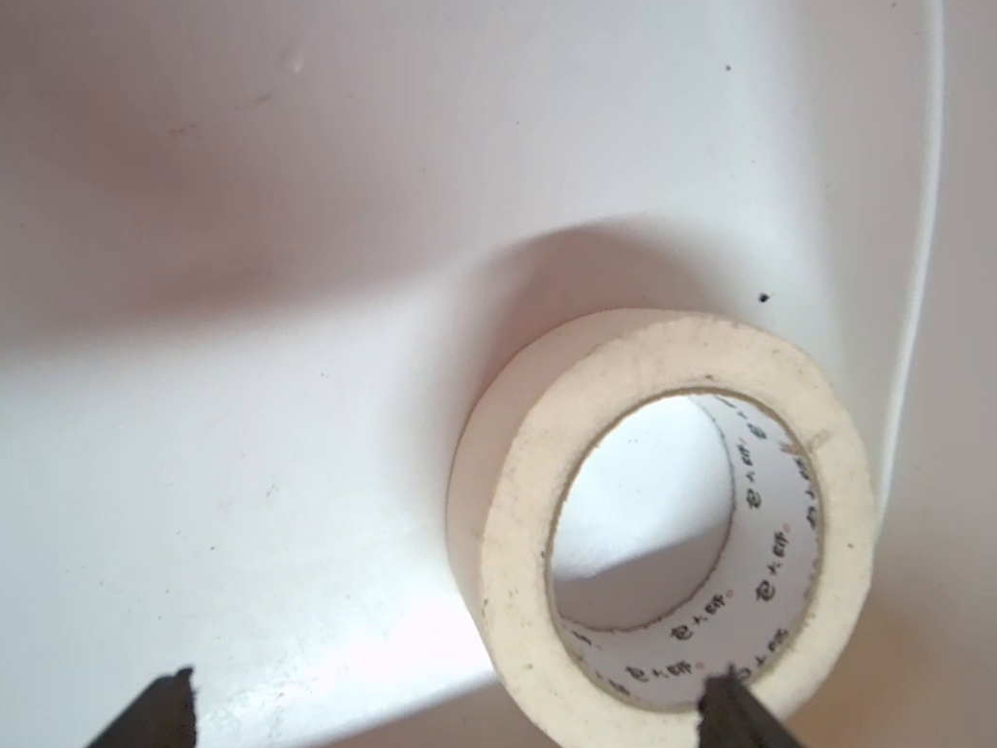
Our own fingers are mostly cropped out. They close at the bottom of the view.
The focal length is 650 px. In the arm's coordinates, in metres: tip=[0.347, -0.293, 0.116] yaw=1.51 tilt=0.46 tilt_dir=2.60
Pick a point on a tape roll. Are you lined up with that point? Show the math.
Tape roll: pixel (609, 685)
Spot straight below the gripper: (365, 513)
Offset right in the picture: about 0.057 m
Offset up in the picture: about -0.036 m
Picture right, in the arm's axes = (cos(yaw), sin(yaw)) = (cos(1.51), sin(1.51)) = (0.061, 0.998)
Picture up, in the arm's axes = (-sin(yaw), cos(yaw)) = (-0.998, 0.061)
Move = offset right * picture right + offset up * picture up = 0.057 * (0.061, 0.998) + (-0.036) * (-0.998, 0.061) = (0.039, 0.055) m
New position = tip + move = (0.347, -0.293) + (0.039, 0.055) = (0.386, -0.238) m
Length of the move = sqrt(0.039^2 + 0.055^2) = 0.067 m
Lined up (within 0.02 m)? 0.067 >= 0.02, so no
